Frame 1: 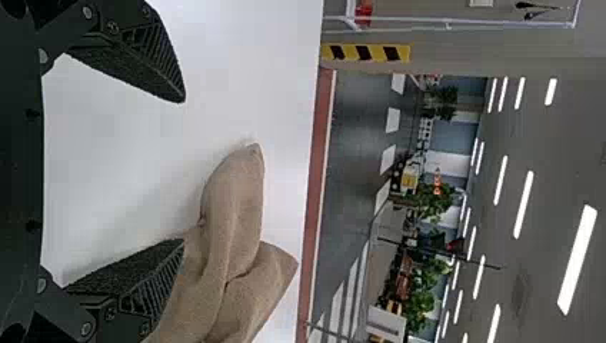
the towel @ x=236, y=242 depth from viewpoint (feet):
1.2
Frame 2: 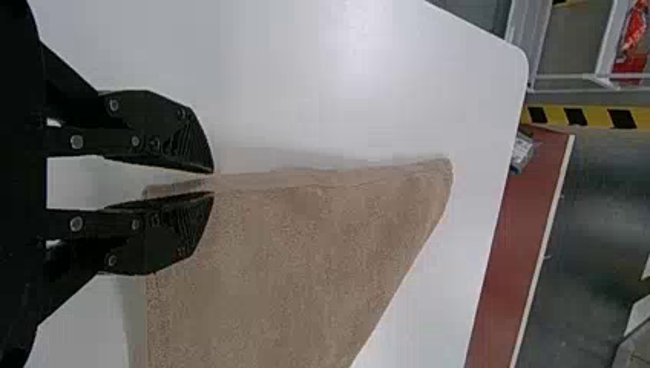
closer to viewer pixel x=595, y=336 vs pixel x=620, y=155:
pixel x=620, y=155
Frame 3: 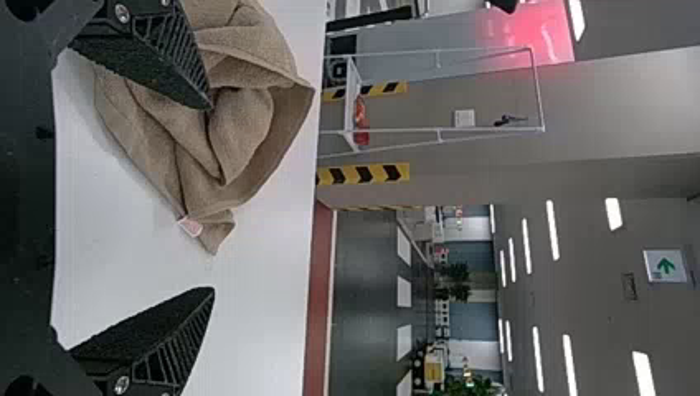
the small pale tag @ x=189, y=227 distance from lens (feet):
1.2
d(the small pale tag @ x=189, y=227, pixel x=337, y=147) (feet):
7.2
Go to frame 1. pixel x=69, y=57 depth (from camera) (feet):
0.8
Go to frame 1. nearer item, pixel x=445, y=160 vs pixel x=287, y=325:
pixel x=287, y=325
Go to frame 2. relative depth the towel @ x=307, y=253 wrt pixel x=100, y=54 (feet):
0.3
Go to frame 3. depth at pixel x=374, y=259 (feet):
16.0
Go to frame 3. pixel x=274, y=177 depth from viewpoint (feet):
1.8
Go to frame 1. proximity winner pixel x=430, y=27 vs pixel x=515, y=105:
pixel x=430, y=27
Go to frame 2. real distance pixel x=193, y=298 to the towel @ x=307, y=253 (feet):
0.3
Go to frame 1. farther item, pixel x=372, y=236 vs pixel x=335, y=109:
pixel x=372, y=236
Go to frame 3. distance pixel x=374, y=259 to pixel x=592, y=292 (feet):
9.1
